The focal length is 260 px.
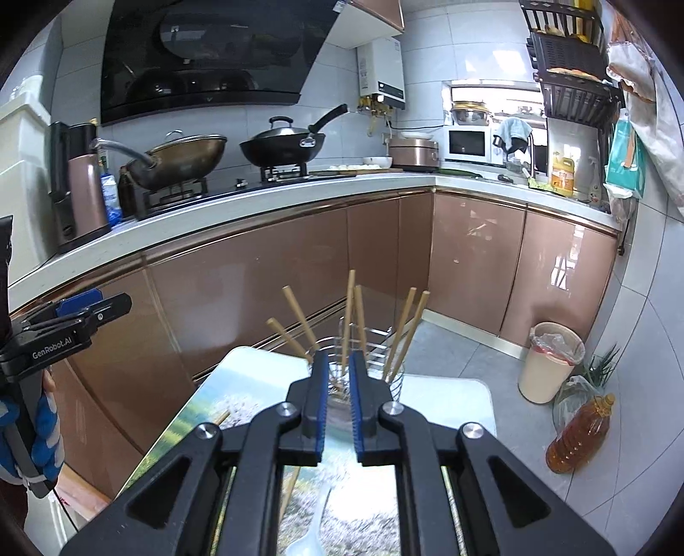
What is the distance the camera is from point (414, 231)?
3.516 ft

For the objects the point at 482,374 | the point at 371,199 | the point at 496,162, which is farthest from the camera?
the point at 496,162

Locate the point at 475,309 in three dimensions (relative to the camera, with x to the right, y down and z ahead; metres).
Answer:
(0.675, 0.102, 1.172)

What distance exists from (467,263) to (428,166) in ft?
2.192

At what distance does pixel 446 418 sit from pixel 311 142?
847 mm

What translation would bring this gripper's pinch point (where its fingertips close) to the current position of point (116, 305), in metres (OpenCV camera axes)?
(-0.180, -0.023, 0.027)

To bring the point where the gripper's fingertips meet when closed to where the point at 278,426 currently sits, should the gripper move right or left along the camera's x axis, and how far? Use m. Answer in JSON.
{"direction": "left", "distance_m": 0.019}

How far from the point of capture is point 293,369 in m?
0.538

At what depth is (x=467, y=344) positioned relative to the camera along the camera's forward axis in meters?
1.224

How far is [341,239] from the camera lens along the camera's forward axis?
77.3cm

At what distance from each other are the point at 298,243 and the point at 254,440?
2.056ft

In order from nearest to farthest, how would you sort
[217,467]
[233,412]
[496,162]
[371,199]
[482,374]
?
[217,467] < [233,412] < [371,199] < [482,374] < [496,162]

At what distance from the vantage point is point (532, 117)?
3.413 feet

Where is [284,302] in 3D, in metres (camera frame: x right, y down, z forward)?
(-0.143, 0.037, 0.691)

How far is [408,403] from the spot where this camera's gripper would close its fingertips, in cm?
38.1

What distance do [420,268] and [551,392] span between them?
0.852 m

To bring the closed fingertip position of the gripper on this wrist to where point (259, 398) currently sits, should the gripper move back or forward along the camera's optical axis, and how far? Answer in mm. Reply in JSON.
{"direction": "forward", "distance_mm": 336}

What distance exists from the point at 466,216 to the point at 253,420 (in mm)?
1197

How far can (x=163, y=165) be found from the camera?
19.48 inches

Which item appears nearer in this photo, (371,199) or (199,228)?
(199,228)

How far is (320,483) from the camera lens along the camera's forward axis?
0.312 meters

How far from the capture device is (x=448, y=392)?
1.483ft

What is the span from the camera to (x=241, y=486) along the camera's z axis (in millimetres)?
46

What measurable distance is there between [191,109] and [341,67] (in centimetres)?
91.7

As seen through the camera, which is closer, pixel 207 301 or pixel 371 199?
pixel 207 301

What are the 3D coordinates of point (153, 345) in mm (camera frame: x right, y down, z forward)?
(-400, 124, 454)

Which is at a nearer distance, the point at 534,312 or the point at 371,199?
the point at 371,199
